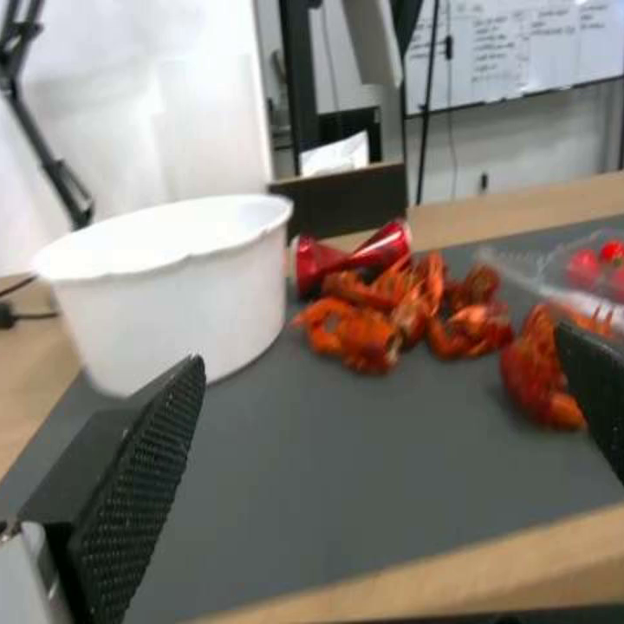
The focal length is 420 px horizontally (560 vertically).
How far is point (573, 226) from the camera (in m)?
0.570
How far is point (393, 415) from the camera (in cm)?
28.4
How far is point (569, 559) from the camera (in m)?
0.183
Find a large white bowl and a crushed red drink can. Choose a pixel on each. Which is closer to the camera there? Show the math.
Large white bowl: pixel (169, 278), depth ≈ 29.8 cm
Crushed red drink can: pixel (350, 256), depth ≈ 44.6 cm
Comparison: 29.8 < 44.6
Closer: large white bowl
